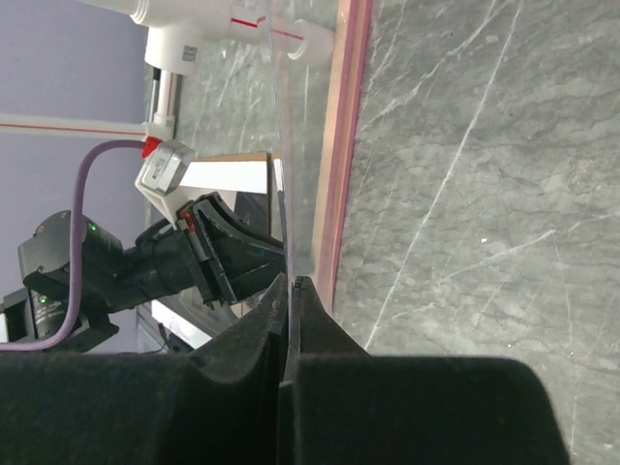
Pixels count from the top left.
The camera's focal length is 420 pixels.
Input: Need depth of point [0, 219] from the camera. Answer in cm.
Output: 72.2
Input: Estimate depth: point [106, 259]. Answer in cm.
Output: 35.7
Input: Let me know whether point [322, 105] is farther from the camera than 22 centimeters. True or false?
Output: true
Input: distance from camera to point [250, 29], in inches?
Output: 12.6
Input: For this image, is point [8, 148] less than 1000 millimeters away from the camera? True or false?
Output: true
